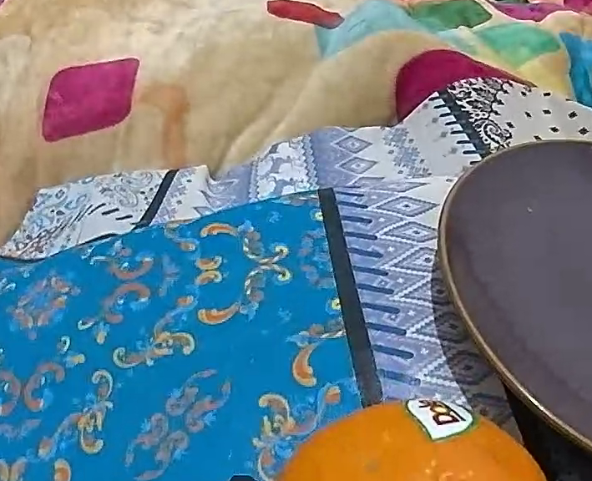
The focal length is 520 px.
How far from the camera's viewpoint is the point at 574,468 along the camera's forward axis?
12.5 centimetres

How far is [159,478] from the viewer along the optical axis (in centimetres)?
14.2

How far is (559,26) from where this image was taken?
1.646 ft

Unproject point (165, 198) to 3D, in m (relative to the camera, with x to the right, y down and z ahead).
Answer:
(-0.091, -0.032, 0.351)

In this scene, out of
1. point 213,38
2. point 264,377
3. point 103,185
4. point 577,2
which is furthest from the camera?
point 577,2

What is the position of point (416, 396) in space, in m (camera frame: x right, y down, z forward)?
(0.038, 0.049, 0.154)

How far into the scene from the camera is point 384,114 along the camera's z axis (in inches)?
14.82

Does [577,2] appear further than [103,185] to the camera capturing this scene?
Yes

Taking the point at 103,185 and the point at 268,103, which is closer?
the point at 103,185

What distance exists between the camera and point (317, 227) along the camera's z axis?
0.22m

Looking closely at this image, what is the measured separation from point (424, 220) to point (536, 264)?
0.179 feet

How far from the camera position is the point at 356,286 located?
19.5 centimetres

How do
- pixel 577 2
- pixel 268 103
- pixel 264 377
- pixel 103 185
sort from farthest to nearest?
pixel 577 2 → pixel 268 103 → pixel 103 185 → pixel 264 377

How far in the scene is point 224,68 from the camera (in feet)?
1.40

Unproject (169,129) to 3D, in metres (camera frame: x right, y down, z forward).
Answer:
(-0.103, -0.092, 0.402)

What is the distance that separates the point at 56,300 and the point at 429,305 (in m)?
0.15

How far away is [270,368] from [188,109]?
0.29 meters

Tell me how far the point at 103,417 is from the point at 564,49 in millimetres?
507

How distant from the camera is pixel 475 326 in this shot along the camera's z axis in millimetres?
147

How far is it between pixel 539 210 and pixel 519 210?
11 millimetres

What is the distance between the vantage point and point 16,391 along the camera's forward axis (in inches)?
6.86

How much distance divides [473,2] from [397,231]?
19.86 inches
